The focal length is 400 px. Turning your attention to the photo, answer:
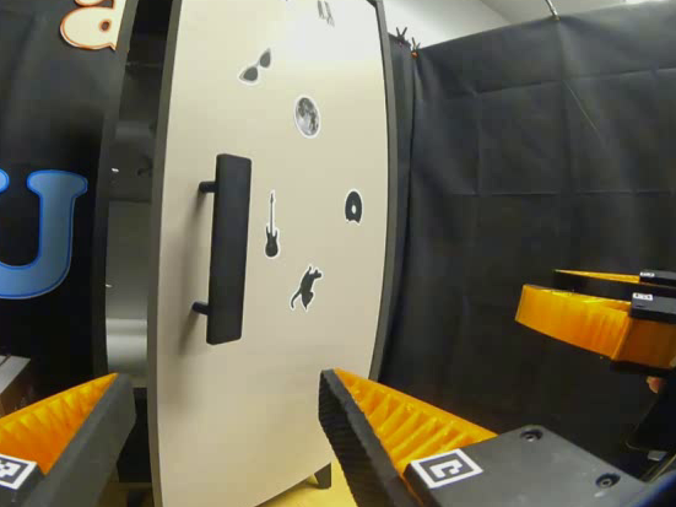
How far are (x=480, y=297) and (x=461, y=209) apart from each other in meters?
0.32

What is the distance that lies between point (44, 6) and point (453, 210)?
1.32m

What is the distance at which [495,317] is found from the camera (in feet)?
3.69

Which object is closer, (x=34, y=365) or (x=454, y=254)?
(x=34, y=365)

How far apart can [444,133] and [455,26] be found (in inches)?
31.04

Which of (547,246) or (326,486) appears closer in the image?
(326,486)

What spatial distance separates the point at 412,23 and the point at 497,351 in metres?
1.39

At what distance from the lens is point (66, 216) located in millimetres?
661

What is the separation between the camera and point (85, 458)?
0.264 ft

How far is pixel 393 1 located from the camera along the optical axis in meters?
1.28

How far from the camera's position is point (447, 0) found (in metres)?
1.48

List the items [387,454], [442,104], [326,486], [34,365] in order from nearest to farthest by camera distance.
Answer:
[387,454], [34,365], [326,486], [442,104]

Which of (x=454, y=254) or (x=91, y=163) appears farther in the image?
(x=454, y=254)

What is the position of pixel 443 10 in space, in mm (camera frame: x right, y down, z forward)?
(588, -1208, 1461)

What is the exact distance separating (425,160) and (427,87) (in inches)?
11.96

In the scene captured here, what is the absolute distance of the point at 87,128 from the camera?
2.169 ft

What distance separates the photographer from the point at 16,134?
55.3 cm

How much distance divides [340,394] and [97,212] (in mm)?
334

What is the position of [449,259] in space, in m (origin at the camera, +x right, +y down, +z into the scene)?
(0.365, 0.032, 1.244)

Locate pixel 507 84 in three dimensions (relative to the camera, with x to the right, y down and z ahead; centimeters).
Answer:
(59.1, -57.0, 108.8)

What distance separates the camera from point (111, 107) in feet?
1.08

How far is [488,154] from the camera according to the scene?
1156 millimetres

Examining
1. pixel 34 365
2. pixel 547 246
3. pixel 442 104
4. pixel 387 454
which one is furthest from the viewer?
pixel 442 104
